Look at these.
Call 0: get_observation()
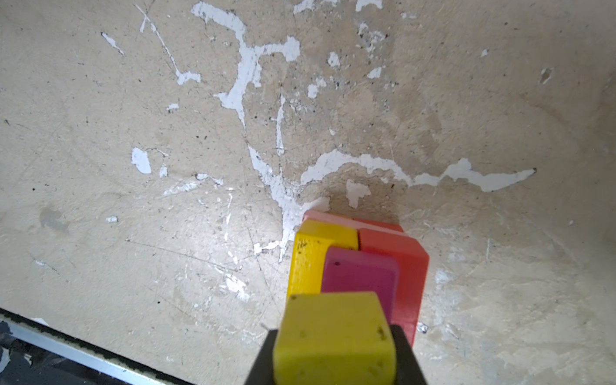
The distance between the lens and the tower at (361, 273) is 0.12 meters.
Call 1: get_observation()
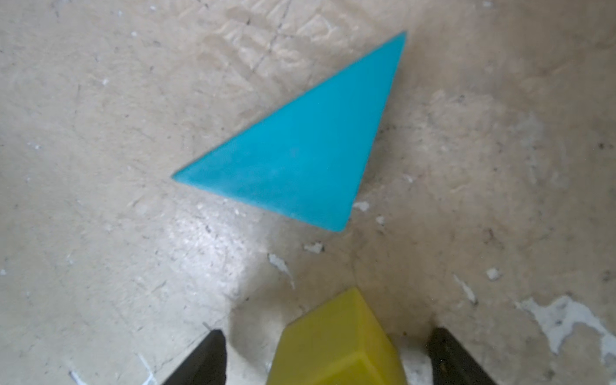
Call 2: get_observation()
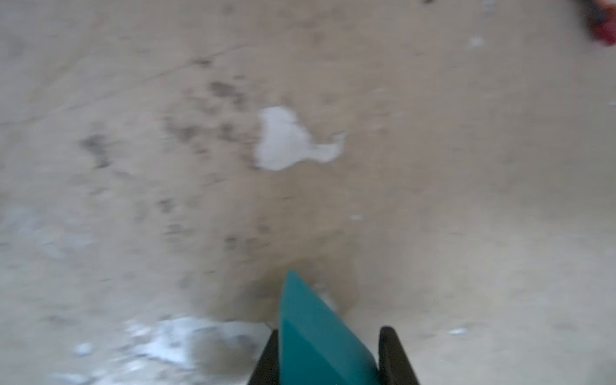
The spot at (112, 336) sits 0.10 meters from the camera.
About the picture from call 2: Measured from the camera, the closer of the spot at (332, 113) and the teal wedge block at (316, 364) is the teal wedge block at (316, 364).
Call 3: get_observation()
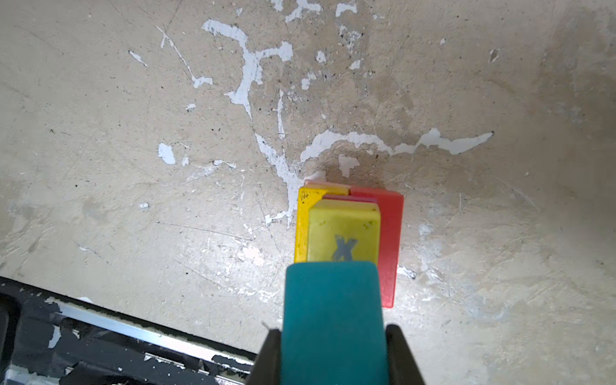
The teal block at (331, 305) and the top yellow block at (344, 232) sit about 0.04 meters from each other.
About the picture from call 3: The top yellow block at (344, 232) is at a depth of 0.12 meters.
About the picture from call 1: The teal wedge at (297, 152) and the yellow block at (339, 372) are 0.05 meters apart.
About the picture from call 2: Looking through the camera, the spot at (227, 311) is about 0.11 meters away.
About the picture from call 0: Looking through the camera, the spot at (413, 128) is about 0.18 meters away.
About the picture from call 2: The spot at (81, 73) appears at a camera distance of 0.09 meters.
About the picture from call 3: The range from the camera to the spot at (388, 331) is 0.09 meters.
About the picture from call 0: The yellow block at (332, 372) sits 0.07 meters from the camera.
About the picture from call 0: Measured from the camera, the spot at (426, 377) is 0.19 meters away.
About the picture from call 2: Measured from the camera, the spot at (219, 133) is 0.10 meters away.
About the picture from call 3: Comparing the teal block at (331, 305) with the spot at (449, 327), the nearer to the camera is the teal block at (331, 305).
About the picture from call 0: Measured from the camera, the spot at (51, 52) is 0.20 meters away.
